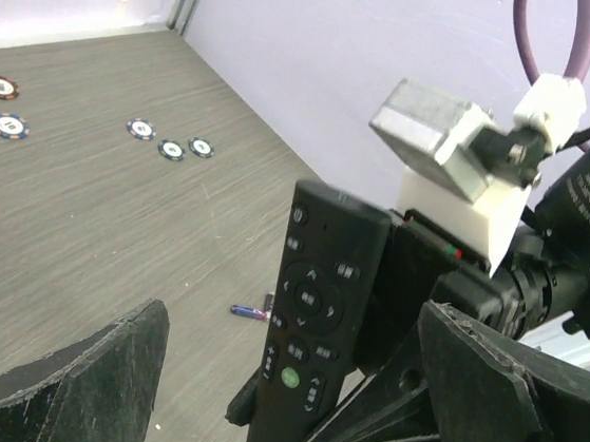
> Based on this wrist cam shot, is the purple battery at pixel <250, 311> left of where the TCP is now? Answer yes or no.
yes
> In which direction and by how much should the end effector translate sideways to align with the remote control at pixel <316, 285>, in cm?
right: 0.6 cm
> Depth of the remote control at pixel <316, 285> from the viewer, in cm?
17.2 cm
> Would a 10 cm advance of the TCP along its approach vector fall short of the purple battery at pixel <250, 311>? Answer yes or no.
yes
